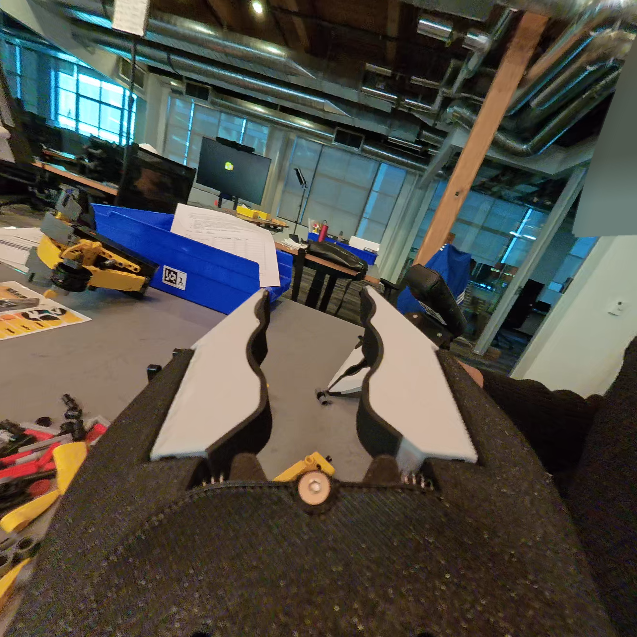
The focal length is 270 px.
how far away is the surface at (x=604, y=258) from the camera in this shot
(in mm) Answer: 2209 mm
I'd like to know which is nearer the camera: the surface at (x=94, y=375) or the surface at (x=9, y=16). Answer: The surface at (x=94, y=375)
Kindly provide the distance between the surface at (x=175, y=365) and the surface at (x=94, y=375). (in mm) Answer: 218 mm
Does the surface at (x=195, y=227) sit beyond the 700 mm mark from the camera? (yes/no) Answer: No
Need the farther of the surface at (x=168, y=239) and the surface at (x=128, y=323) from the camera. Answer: The surface at (x=168, y=239)
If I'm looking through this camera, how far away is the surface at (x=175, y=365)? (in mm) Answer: 86 mm
